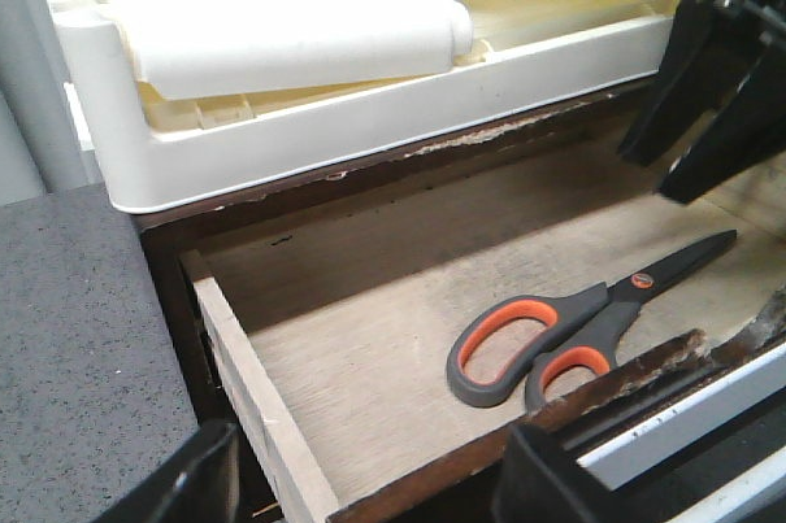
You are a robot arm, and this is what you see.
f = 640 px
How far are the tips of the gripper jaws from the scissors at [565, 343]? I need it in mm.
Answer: 214 millimetres
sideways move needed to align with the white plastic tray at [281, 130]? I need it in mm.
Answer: 34 millimetres to the left
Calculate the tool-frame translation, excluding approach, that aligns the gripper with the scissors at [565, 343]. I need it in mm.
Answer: 97 millimetres to the right, 62 millimetres down
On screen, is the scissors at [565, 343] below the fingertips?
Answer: no
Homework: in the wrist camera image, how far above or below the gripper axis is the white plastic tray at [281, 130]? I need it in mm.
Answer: 40 millimetres up
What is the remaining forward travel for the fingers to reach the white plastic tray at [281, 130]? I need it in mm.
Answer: 168 millimetres
